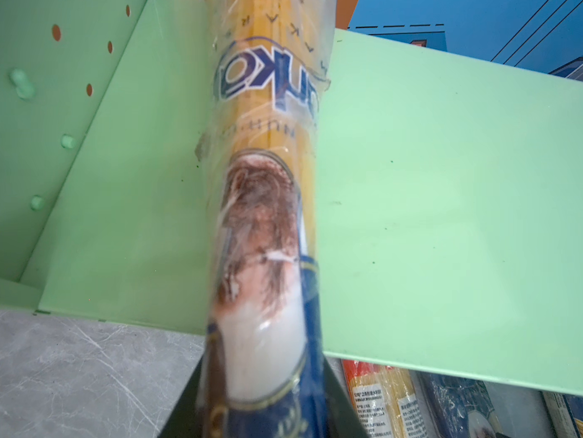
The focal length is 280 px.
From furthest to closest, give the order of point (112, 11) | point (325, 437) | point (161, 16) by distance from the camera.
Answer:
point (161, 16) → point (112, 11) → point (325, 437)

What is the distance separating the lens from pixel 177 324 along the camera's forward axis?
0.11 m

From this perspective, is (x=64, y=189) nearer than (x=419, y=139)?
Yes

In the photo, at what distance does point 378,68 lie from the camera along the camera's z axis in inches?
7.53

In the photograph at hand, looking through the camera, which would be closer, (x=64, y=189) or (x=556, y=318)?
(x=64, y=189)

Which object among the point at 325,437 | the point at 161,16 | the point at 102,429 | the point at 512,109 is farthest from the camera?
the point at 102,429

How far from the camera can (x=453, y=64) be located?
20.8cm

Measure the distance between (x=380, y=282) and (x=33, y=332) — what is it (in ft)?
1.36

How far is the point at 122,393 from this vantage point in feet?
1.06

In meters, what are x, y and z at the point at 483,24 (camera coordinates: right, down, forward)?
(0.302, -0.289, 0.465)

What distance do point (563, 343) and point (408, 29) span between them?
43.1cm

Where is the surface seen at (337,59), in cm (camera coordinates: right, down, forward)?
(3.0, -10.0, 18.6)

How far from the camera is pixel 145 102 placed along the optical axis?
5.76 inches

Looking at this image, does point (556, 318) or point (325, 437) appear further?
point (556, 318)

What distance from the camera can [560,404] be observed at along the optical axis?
41.0cm

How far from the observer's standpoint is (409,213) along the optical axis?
0.513ft

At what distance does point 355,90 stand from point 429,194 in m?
0.07

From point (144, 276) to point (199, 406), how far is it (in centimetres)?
6.9

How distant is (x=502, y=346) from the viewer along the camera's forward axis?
0.465ft

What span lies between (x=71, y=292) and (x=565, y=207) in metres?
0.26

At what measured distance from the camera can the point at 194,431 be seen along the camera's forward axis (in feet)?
0.20

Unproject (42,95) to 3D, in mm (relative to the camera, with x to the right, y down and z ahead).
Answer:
(-101, -46, 101)
